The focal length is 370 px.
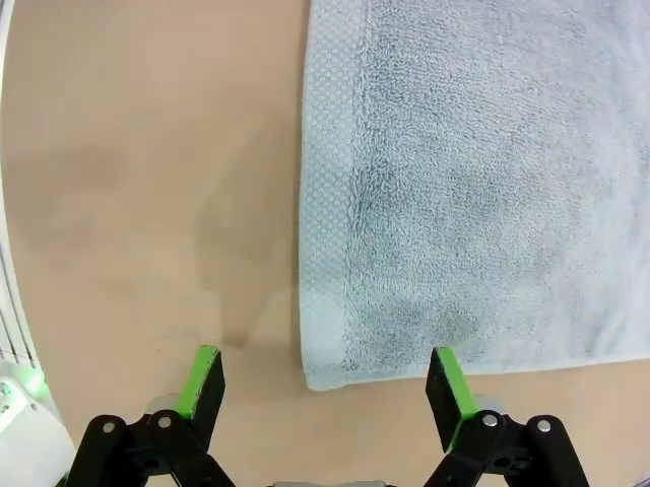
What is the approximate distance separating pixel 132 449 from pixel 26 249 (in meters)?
0.118

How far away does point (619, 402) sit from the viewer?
0.618ft

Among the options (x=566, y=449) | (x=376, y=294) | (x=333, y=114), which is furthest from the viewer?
(x=376, y=294)

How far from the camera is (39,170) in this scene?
12.1 centimetres

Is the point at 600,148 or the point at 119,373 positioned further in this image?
the point at 119,373

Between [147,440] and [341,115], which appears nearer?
[147,440]

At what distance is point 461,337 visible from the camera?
156 millimetres

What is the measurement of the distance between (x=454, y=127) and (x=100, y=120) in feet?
0.444

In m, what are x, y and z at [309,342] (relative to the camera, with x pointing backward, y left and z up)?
(-0.153, 0.007, -0.039)

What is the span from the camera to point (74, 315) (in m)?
0.145

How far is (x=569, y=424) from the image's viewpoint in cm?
18.9

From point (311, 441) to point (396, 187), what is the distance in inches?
5.32

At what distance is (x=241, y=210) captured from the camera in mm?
133

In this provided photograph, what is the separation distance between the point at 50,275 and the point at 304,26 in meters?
0.153

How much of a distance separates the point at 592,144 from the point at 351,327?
0.443ft

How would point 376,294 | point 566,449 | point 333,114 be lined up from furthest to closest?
point 376,294 → point 333,114 → point 566,449

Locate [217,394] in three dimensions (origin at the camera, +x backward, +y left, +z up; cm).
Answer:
(-11.4, 3.7, -4.9)

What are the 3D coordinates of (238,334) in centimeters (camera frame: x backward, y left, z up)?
(-15.1, 3.7, -3.6)

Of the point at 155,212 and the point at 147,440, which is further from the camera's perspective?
the point at 155,212

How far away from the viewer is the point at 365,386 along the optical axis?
16.3 cm

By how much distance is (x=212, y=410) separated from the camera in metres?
0.106

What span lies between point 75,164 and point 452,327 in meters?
0.175

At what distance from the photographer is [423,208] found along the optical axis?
0.135 m
